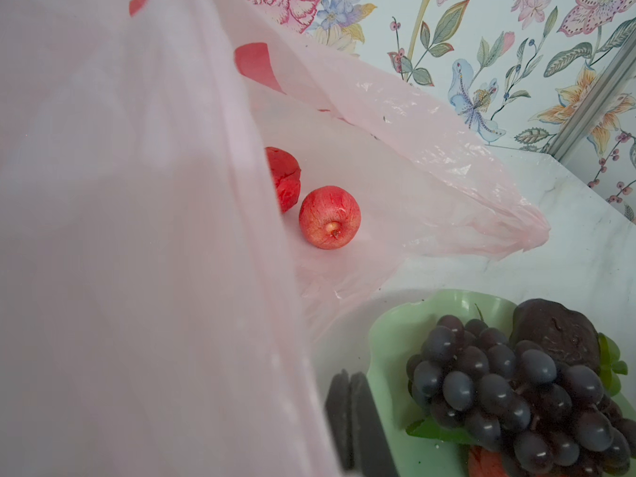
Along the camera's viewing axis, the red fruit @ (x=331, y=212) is 301 mm out.
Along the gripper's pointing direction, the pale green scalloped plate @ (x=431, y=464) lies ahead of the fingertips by 61 mm.
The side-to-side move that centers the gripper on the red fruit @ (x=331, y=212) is 15 mm to the left.
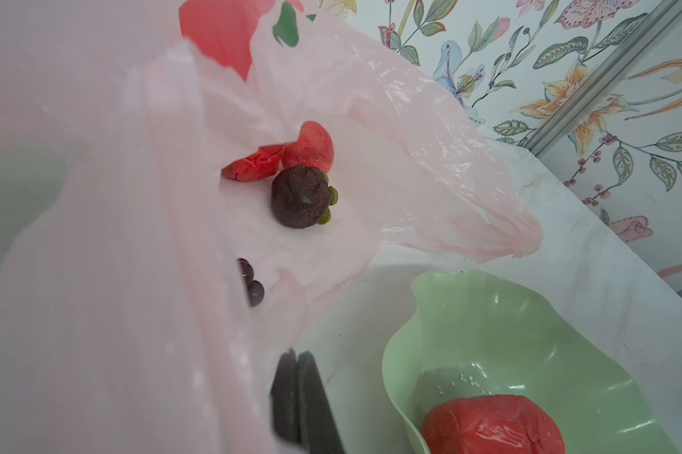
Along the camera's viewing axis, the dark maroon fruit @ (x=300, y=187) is 281 mm out.
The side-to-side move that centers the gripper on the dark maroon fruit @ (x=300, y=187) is 5 mm to the right.
